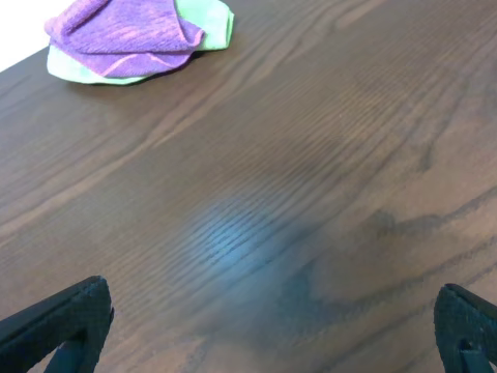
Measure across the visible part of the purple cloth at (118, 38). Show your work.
Real size ≈ 16.5 cm
Endpoints: (51, 38), (201, 38)
Size in the image = 201 - 51 = 150 px
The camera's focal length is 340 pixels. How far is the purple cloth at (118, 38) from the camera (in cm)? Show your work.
Distance = focal length × real size / size in the image = 340 × 16.5 / 150 = 37.4 cm
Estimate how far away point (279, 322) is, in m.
0.20
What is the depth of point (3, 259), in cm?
28.1
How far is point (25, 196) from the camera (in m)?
0.32
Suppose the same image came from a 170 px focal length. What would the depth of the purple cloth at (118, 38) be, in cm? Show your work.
Distance = focal length × real size / size in the image = 170 × 16.5 / 150 = 18.7 cm
